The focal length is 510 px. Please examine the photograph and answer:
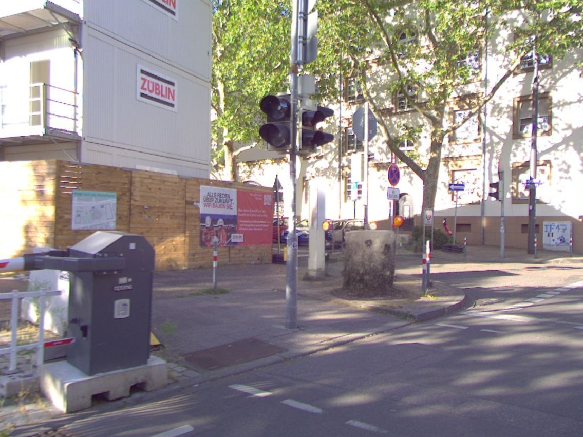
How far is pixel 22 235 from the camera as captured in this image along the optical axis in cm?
1107

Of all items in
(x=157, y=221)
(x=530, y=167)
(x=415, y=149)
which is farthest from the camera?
(x=415, y=149)

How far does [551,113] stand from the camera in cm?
2533

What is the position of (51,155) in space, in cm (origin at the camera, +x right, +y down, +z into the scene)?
(-618, -156, 1279)

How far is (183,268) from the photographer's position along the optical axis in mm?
13717

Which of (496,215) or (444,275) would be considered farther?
(496,215)

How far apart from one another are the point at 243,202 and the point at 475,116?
17.5 meters

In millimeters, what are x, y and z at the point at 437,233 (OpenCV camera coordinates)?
(6662, 680, 23719)

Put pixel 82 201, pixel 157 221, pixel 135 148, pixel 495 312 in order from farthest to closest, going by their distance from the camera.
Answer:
pixel 135 148 → pixel 157 221 → pixel 82 201 → pixel 495 312

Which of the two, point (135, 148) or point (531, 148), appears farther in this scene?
point (531, 148)

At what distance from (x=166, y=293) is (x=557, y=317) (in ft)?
21.9

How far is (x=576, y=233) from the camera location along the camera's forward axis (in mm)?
21360

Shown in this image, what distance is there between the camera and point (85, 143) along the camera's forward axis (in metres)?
12.5

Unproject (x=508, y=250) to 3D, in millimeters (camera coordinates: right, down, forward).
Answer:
(9627, 1360, 23287)

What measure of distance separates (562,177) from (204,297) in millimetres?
21429

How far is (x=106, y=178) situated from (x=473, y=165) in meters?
21.4

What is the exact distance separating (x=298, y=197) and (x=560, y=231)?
21116mm

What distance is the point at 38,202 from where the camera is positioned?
42.4 ft

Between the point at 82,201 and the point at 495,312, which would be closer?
the point at 495,312

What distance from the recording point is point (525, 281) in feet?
43.4

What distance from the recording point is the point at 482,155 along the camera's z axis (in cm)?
2732

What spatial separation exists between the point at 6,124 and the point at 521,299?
1327cm

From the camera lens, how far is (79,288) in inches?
178
